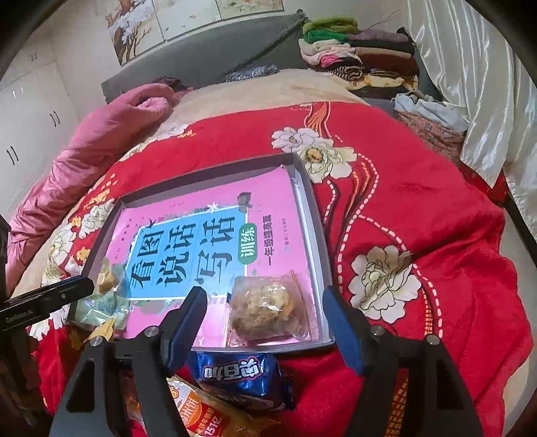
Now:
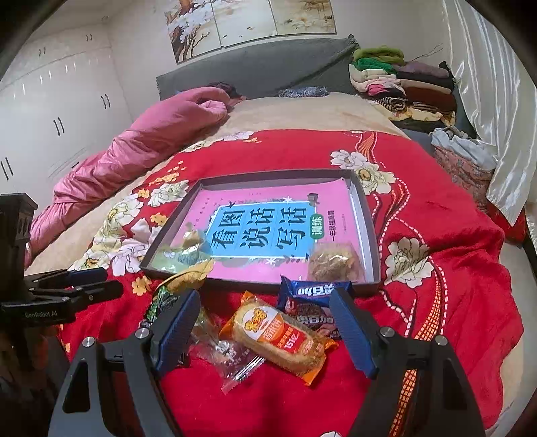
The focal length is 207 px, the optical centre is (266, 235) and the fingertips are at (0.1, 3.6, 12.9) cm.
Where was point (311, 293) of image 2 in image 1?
[222, 377]
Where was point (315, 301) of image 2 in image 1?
[229, 387]
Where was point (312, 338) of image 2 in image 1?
[241, 418]
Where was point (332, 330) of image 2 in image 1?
[268, 408]
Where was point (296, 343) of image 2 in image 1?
[219, 428]
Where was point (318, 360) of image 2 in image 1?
out of view
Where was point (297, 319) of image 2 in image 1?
[217, 397]
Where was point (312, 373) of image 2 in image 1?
out of view
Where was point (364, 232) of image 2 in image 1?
[314, 244]
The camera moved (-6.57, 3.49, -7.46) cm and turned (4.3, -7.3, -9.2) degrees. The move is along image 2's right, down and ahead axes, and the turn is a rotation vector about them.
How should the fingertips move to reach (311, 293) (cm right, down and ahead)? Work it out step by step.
Match in image 1: (222, 377)
Lens distortion: too large to triangulate
Estimated depth ≈ 16.9 cm
Right of the camera ≈ 3.9 cm
Down from the camera ≈ 5.0 cm
From the fingertips = (right, down, depth) − fingertips = (3.9, 5.0, 16.9) − (0.1, 3.6, 12.9) = (3.8, 1.4, 4.0) cm
Would closing now pinch that exact spot? no
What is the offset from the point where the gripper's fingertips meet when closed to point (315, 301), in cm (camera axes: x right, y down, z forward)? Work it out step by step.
Match in image 1: (229, 387)
Lens distortion: too large to triangulate
Estimated depth ≈ 16.4 cm
Right of the camera ≈ 4.2 cm
Down from the camera ≈ 5.6 cm
From the fingertips = (right, down, depth) − fingertips = (4.2, 5.6, 16.4) − (0.1, 3.6, 12.9) = (4.1, 2.0, 3.5) cm
Would closing now pinch that exact spot? no
